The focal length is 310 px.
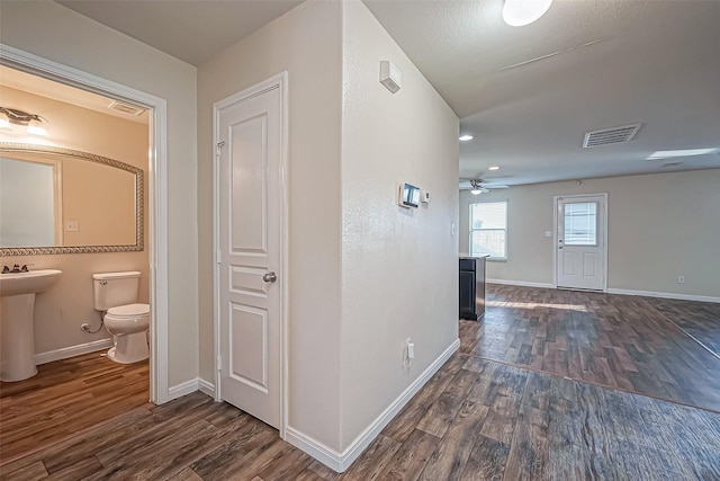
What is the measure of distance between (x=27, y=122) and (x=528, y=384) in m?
4.74

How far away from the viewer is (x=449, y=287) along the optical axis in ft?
9.91

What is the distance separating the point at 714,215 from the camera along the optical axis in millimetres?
5441

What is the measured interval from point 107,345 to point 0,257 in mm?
1171

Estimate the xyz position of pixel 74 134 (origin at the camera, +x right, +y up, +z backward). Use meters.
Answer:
(-2.72, 1.01, -2.93)

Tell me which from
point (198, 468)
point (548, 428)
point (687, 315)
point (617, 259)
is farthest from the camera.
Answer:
point (617, 259)

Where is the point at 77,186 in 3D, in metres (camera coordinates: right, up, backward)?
(-2.75, 0.53, -2.99)

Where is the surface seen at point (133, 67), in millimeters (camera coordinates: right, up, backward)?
(-1495, 1142, -2025)

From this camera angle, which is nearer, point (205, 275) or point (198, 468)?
point (198, 468)

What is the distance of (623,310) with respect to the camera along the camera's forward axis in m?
4.93

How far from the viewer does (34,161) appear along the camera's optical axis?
109 inches

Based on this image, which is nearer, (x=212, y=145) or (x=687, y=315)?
(x=212, y=145)

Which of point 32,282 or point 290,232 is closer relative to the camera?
point 290,232

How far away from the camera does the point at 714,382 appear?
2.49 meters

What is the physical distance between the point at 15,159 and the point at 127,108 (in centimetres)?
99

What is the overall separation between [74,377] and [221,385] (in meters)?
1.40

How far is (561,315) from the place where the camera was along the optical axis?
15.2 feet

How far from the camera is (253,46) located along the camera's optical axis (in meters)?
1.94

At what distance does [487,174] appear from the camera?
6004 mm

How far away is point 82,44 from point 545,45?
286cm

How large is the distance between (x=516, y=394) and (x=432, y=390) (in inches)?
24.6

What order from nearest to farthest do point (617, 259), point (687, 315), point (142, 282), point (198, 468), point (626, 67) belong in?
1. point (198, 468)
2. point (626, 67)
3. point (142, 282)
4. point (687, 315)
5. point (617, 259)

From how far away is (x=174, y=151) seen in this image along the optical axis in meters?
2.23
